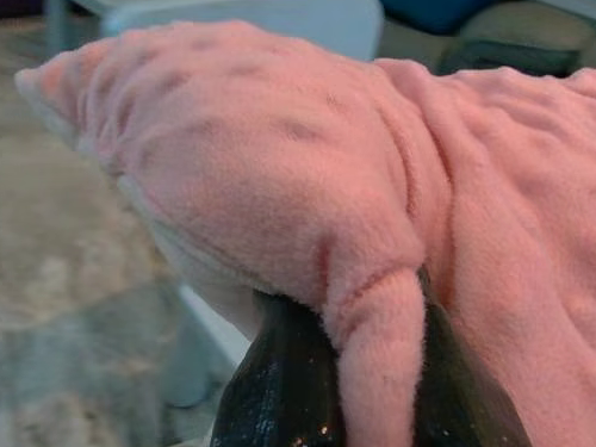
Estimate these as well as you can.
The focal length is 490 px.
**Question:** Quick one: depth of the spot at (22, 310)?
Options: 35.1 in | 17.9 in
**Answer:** 35.1 in

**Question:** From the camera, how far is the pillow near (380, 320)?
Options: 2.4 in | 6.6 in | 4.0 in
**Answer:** 2.4 in

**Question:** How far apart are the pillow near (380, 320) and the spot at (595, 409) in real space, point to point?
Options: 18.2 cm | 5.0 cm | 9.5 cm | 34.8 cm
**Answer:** 5.0 cm

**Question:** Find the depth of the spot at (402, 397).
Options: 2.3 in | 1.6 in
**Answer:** 2.3 in

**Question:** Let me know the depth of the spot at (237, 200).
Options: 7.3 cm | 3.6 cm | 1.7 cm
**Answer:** 7.3 cm

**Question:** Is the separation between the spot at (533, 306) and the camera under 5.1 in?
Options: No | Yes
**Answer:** Yes

